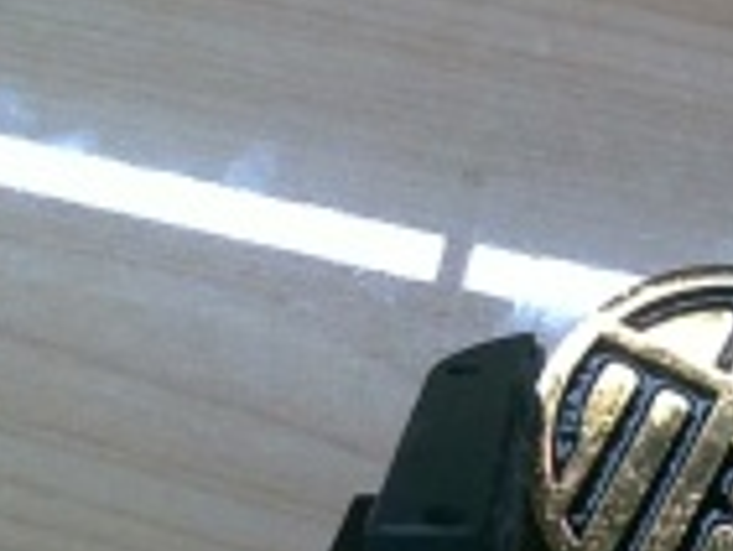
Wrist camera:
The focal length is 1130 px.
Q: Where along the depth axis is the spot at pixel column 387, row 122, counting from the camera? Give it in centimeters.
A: 14.1 cm
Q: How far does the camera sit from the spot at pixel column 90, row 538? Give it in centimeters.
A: 12.6 cm
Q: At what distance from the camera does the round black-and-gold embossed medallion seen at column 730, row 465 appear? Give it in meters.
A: 0.081 m
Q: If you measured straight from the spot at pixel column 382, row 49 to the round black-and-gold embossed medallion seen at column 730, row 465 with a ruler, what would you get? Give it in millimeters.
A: 82 mm
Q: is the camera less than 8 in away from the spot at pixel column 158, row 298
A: yes
